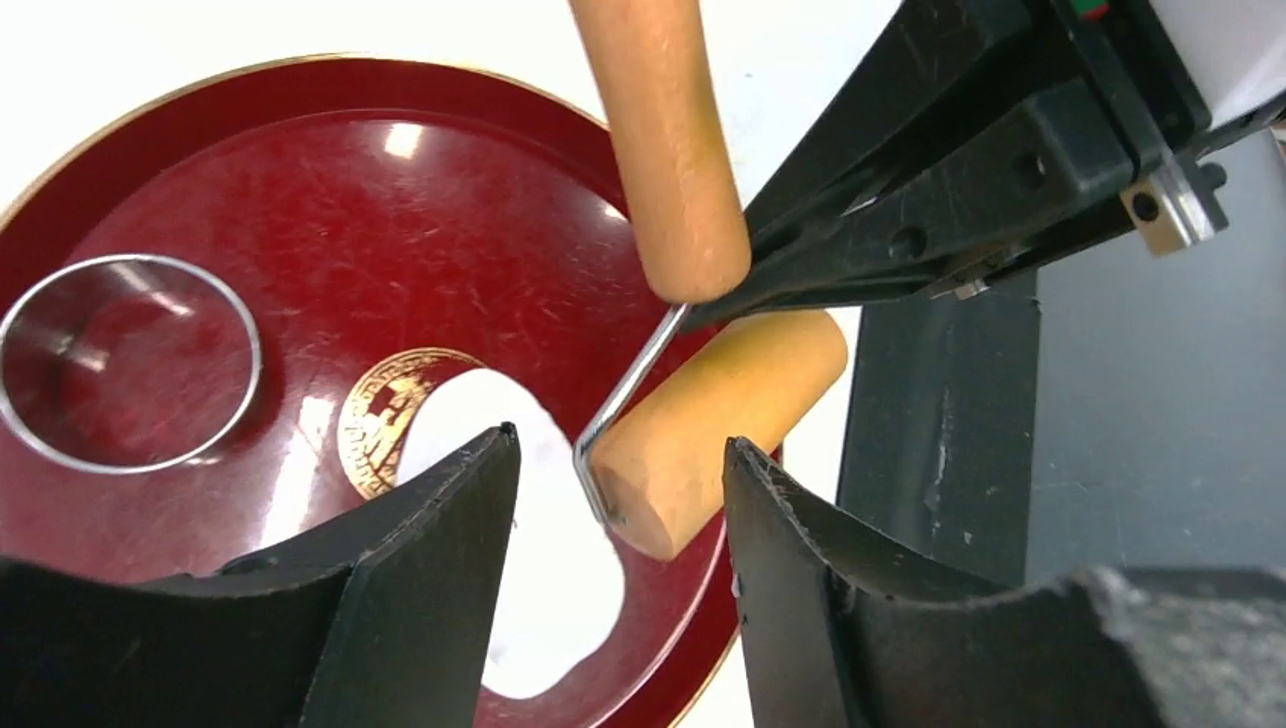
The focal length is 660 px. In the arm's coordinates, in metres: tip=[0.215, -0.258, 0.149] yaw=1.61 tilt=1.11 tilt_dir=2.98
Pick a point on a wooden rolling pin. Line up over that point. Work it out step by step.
Wooden rolling pin: at (757, 378)
Where the gripper would land: (565, 457)
Error right in the image ≈ 0.057 m
Error up in the image ≈ 0.026 m
Image right, in the arm's axes = (cos(yaw), sin(yaw)) = (cos(1.61), sin(1.61)) = (-0.039, 0.999)
Image up, in the arm's axes = (-sin(yaw), cos(yaw)) = (-0.999, -0.039)
Move = error right * image right + error up * image up = 0.057 * (-0.039, 0.999) + 0.026 * (-0.999, -0.039) = (-0.028, 0.056) m
Target = tip + move = (0.215, -0.258) + (-0.028, 0.056) = (0.187, -0.202) m
Distance to move = sqrt((-0.028)^2 + 0.056^2) = 0.063 m
Lined up to begin with (within 0.02 m)? 0.063 >= 0.02, so no
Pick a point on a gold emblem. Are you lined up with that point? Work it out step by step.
Gold emblem: at (390, 390)
Where the gripper would land: (565, 457)
Error right in the image ≈ -0.049 m
Error up in the image ≈ 0.031 m
Image right, in the arm's axes = (cos(yaw), sin(yaw)) = (cos(1.61), sin(1.61)) = (-0.039, 0.999)
Image up, in the arm's axes = (-sin(yaw), cos(yaw)) = (-0.999, -0.039)
Move = error right * image right + error up * image up = -0.049 * (-0.039, 0.999) + 0.031 * (-0.999, -0.039) = (-0.029, -0.050) m
Target = tip + move = (0.215, -0.258) + (-0.029, -0.050) = (0.186, -0.308) m
Distance to move = sqrt((-0.029)^2 + (-0.050)^2) = 0.058 m
Lined up (within 0.02 m)? 0.058 >= 0.02, so no
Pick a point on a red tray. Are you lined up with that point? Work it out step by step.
Red tray: at (443, 241)
Where the gripper would land: (565, 457)
Error right in the image ≈ -0.032 m
Error up in the image ≈ 0.097 m
Image right, in the arm's axes = (cos(yaw), sin(yaw)) = (cos(1.61), sin(1.61)) = (-0.039, 0.999)
Image up, in the arm's axes = (-sin(yaw), cos(yaw)) = (-0.999, -0.039)
Move = error right * image right + error up * image up = -0.032 * (-0.039, 0.999) + 0.097 * (-0.999, -0.039) = (-0.096, -0.036) m
Target = tip + move = (0.215, -0.258) + (-0.096, -0.036) = (0.119, -0.294) m
Distance to move = sqrt((-0.096)^2 + (-0.036)^2) = 0.103 m
Lined up (within 0.02 m)? 0.103 >= 0.02, so no
